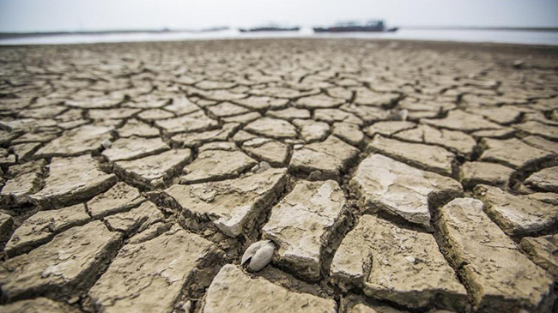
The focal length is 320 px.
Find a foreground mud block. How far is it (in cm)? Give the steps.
Position in the image: (396, 265)
Edge pixels: (341, 244), (466, 292)
Apparent size = √((466 - 341)² + (292 - 244)²) = 134 px
Real size ≈ 21.5 cm
Depth = focal length · real size / apparent size = 320 · 21.5 / 134 = 51.3 cm
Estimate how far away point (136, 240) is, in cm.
55.8
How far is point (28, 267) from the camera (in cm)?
49.2
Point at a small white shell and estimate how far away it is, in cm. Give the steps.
Position in the image: (258, 255)
Edge pixels: (248, 264), (272, 243)
Apparent size = √((272 - 248)² + (264 - 243)²) = 32 px
Real size ≈ 5.4 cm
Depth = focal length · real size / apparent size = 320 · 5.4 / 32 = 54.0 cm
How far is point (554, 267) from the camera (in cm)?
49.0
